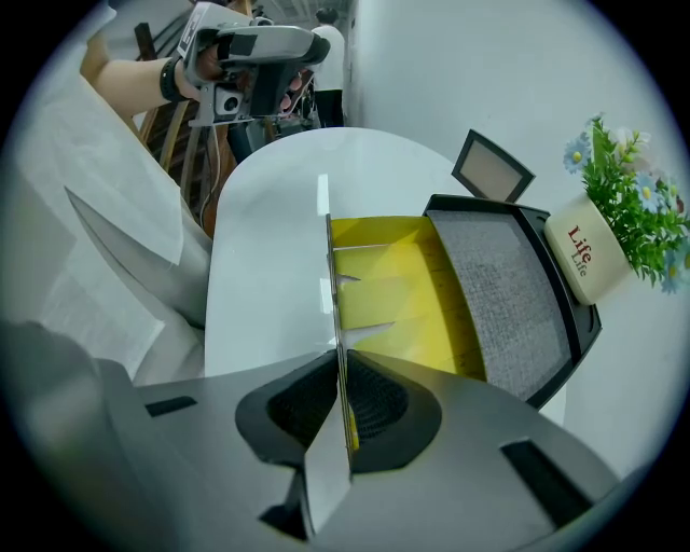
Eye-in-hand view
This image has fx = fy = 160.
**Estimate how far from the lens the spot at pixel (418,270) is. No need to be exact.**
approximately 0.17 m

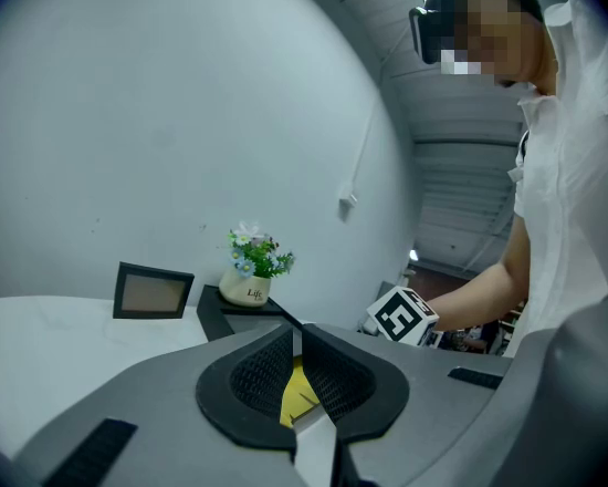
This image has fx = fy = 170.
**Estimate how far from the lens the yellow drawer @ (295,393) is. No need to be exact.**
approximately 0.25 m

